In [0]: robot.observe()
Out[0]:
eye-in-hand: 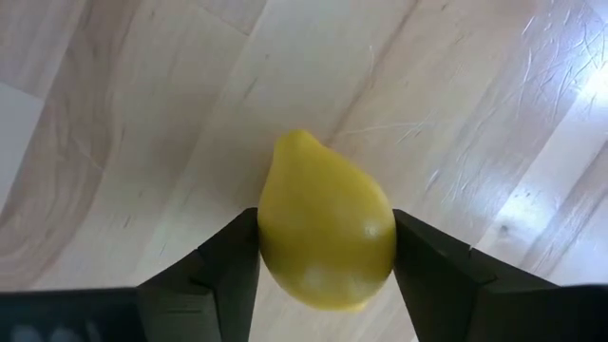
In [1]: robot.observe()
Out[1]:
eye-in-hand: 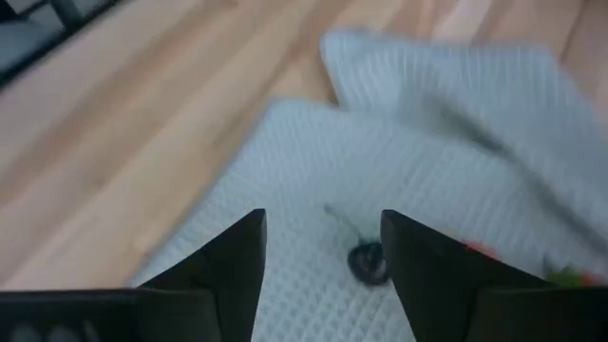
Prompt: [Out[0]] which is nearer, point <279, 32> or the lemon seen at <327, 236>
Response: The lemon seen at <327, 236>

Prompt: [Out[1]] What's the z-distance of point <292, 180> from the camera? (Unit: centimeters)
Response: 20.2 centimetres

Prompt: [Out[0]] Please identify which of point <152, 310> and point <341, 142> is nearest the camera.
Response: Point <152, 310>

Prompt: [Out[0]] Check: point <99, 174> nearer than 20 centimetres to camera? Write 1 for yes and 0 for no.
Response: 1

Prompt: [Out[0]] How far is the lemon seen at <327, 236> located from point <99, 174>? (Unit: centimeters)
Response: 8.2 centimetres

